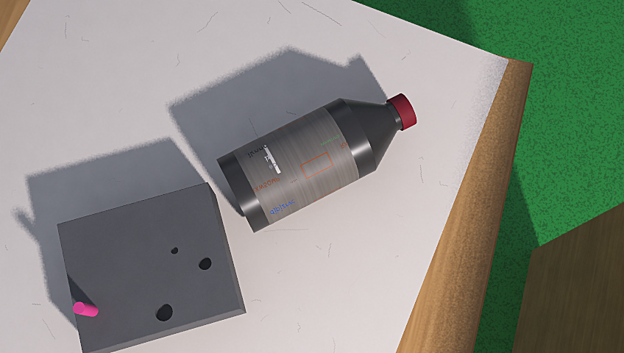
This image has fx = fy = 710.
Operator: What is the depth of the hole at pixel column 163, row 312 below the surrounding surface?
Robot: 10 mm
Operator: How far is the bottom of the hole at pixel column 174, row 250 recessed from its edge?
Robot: 4 mm
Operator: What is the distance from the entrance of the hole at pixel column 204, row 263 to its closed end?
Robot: 9 mm
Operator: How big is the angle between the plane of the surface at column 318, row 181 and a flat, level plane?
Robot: 49°
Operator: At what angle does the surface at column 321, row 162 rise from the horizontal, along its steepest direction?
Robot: 27°
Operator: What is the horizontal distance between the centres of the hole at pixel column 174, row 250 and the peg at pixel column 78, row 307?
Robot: 79 mm
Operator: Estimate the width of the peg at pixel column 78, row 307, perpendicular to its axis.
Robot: 9 mm
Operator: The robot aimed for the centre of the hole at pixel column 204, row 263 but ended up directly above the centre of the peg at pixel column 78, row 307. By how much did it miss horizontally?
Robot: 96 mm
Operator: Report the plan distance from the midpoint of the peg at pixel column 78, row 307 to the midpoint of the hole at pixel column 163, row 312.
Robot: 57 mm
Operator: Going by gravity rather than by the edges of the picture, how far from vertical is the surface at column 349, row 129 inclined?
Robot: 86°
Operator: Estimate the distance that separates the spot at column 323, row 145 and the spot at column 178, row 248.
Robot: 144 mm
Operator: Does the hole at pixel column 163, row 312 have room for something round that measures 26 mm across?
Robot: no
